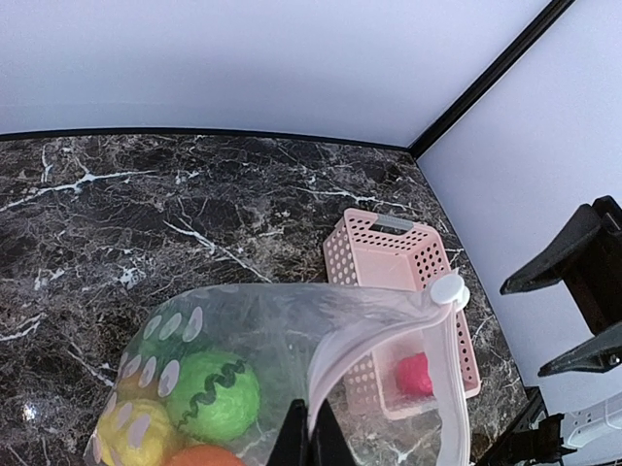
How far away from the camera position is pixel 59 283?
31.7cm

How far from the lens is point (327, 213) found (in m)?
0.579

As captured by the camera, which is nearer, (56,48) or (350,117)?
(56,48)

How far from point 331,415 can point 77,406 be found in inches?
13.23

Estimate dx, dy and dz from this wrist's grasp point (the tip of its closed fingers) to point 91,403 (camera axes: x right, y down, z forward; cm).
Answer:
(-22.6, 12.5, 18.1)

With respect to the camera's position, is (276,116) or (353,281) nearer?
(353,281)

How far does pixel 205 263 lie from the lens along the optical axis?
0.425 metres

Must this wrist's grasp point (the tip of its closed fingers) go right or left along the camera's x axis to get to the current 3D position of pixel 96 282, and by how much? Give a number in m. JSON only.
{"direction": "left", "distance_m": 0.248}

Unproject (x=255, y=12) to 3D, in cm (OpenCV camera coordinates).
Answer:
(-6.8, -31.8, 40.1)

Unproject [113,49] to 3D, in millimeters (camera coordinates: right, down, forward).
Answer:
(-261, -256, 359)

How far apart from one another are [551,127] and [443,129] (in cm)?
29.7

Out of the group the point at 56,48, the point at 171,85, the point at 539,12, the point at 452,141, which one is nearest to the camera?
the point at 56,48

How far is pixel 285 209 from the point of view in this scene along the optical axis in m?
0.536

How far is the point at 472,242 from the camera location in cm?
79.0

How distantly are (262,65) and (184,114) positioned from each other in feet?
0.512

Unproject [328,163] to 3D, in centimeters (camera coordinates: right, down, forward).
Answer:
(5.2, -14.1, 65.1)

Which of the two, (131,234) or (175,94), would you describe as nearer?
(131,234)

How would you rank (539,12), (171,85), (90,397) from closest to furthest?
(90,397) → (171,85) → (539,12)

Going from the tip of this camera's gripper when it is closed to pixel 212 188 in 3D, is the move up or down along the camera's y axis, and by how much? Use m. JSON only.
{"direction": "up", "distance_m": 0.124}

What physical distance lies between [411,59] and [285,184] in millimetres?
366

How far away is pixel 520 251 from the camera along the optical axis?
68.2 cm

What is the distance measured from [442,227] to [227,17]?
62.6cm

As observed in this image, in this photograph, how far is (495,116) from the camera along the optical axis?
27.54 inches

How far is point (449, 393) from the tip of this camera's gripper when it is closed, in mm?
56

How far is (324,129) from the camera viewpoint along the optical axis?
695 mm

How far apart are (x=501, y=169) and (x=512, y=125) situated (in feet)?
0.369

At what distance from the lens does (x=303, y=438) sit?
0.230ft
